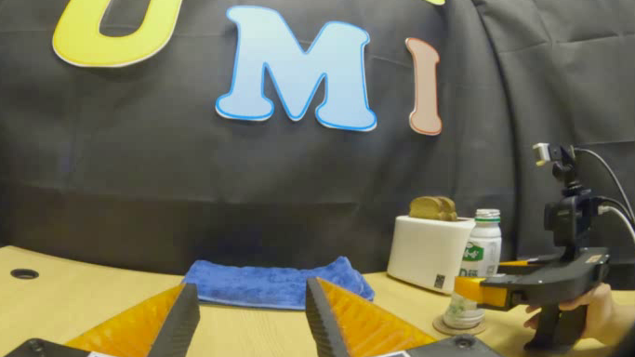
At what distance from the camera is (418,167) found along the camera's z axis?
76.5 centimetres

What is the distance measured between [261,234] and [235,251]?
0.228 feet

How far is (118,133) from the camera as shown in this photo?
0.493 m

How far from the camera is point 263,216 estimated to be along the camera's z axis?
61.2cm

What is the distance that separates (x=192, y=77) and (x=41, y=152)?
392mm

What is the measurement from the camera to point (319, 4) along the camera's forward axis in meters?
0.672

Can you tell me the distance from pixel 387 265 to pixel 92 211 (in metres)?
0.715

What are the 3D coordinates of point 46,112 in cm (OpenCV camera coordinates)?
(-56.6, -15.4, 42.1)

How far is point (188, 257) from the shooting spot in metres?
0.568

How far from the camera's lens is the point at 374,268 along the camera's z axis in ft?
2.385

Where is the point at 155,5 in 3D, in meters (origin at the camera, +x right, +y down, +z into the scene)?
(-0.356, -0.467, 0.509)

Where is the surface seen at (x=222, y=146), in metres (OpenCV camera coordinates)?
(-0.190, -0.073, 0.575)

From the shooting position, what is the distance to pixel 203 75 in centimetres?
55.7

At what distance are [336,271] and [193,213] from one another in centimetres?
32.7

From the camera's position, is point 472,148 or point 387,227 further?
point 472,148

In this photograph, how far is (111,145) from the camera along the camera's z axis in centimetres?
48.7

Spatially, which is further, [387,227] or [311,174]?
[387,227]

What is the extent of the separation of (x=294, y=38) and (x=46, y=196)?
0.707 meters

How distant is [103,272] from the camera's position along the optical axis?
482 mm

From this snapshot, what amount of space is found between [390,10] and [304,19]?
0.310m

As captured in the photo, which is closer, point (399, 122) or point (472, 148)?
point (399, 122)
